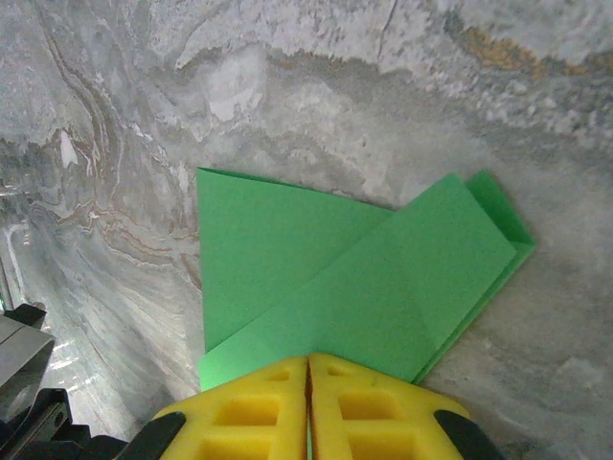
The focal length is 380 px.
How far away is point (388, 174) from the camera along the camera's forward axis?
0.072m

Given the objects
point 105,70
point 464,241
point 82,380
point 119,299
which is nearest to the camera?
point 464,241

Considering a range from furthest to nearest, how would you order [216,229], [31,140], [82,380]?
[82,380], [31,140], [216,229]

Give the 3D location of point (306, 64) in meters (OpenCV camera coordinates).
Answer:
(0.000, -0.035, 0.079)

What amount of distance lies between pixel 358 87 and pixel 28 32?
0.206m

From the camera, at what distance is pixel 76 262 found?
8.18 inches

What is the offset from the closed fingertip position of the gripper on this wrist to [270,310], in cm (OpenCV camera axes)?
(-1.1, -1.4, 0.5)

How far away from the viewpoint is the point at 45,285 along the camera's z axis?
0.264 metres

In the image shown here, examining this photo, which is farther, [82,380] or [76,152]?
[82,380]

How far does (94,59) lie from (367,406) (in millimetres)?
158

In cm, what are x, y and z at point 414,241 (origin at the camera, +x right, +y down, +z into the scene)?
(1.9, 0.2, 6.6)

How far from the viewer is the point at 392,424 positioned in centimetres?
6.0

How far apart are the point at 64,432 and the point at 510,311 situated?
0.206 meters

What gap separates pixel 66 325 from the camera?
0.247 metres

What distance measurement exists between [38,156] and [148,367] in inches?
5.72

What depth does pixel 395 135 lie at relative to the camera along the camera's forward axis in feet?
0.228

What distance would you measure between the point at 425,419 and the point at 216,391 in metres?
0.038

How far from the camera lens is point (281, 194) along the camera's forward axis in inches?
3.50

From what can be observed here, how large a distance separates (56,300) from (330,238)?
0.818 ft

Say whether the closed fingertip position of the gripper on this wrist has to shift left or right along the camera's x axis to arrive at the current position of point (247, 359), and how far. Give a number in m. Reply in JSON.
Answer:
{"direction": "left", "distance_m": 0.019}

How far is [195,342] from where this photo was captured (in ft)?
0.441

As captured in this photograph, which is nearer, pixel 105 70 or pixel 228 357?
pixel 228 357

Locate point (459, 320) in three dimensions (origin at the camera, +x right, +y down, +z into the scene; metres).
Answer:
(0.026, 0.015, 0.064)

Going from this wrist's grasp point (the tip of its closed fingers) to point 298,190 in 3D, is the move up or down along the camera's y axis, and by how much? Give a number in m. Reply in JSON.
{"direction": "up", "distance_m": 0.045}

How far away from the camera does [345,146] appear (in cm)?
7.7

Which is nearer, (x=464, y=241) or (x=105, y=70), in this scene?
(x=464, y=241)

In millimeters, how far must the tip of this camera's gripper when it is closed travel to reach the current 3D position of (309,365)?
11
